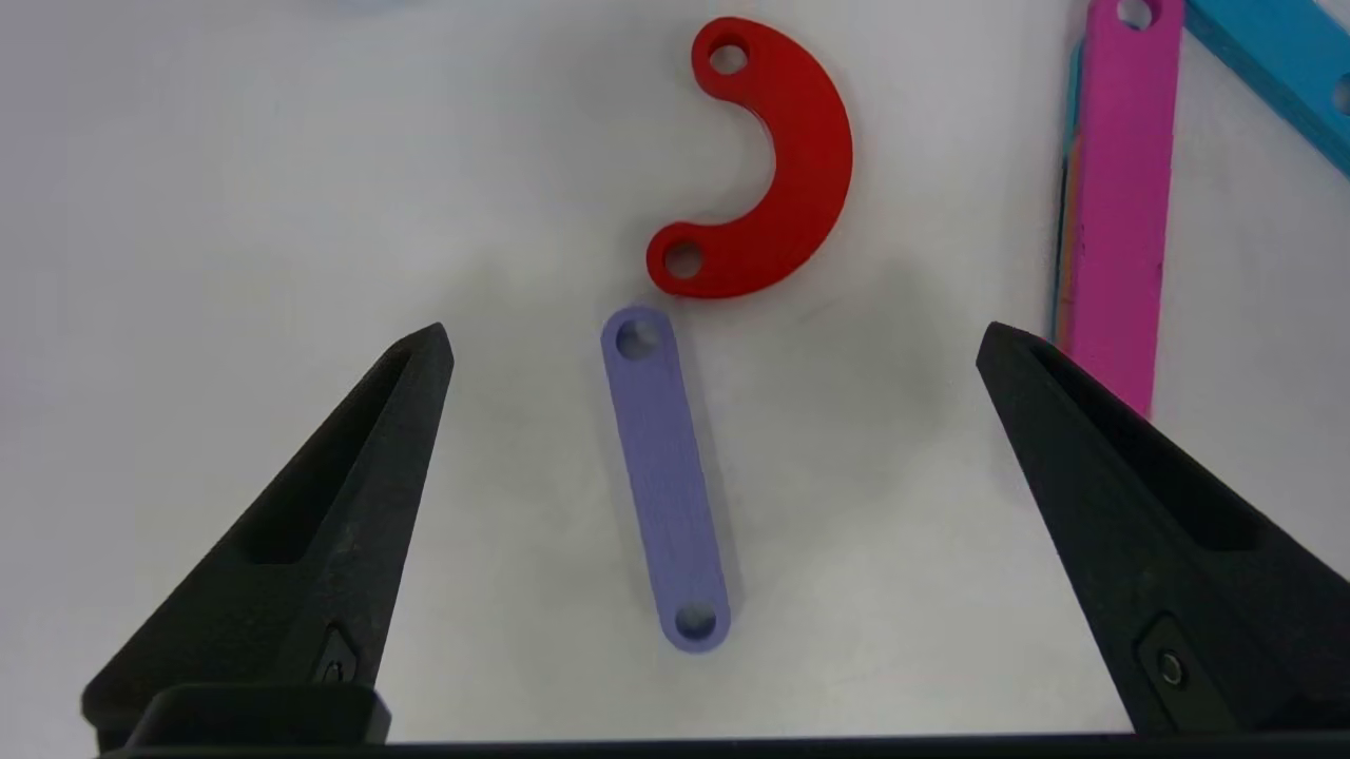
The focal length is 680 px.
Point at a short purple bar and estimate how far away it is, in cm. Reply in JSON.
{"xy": [664, 484], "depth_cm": 16.8}
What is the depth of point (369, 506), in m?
0.086
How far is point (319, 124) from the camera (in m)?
0.179
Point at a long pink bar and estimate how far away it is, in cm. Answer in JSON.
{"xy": [1114, 199], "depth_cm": 15.7}
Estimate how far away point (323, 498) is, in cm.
8.3
